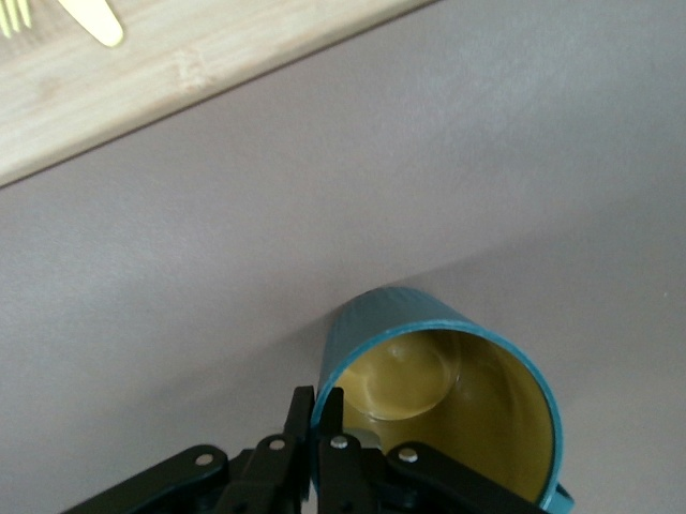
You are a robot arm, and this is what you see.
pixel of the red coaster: red coaster not visible
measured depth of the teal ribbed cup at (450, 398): 21 cm
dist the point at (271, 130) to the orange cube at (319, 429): not in view
